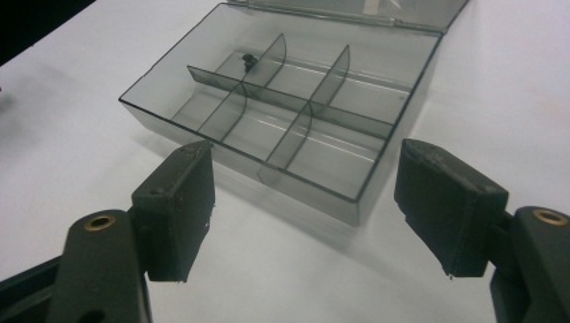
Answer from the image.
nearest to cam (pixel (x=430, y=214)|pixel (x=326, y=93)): Pixel (x=430, y=214).
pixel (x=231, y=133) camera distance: 22.2 cm.
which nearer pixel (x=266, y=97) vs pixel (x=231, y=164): Pixel (x=231, y=164).
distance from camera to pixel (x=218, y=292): 16.2 cm.
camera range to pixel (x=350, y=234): 16.5 cm.
